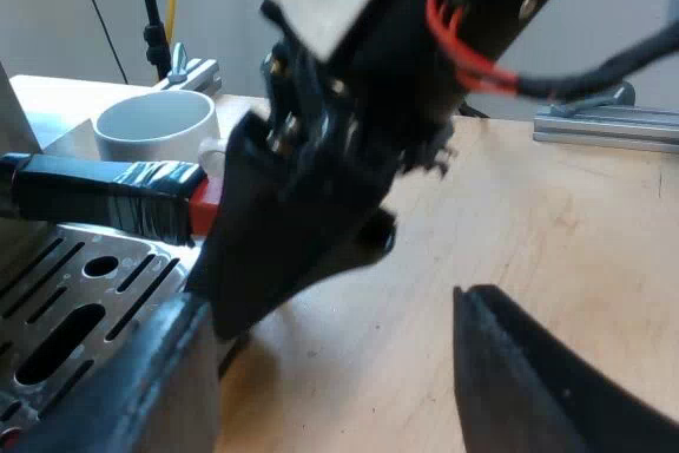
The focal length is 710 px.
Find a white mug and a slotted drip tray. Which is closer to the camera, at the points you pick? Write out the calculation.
White mug: at (155, 126), depth ≈ 51.3 cm
Slotted drip tray: at (54, 300), depth ≈ 37.6 cm
Comparison: 37.6 < 51.3
Answer: slotted drip tray
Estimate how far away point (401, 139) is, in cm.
21.9
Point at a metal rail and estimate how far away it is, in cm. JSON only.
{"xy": [608, 123], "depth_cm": 56.4}
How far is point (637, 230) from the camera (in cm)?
47.9
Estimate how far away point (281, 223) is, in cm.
22.6
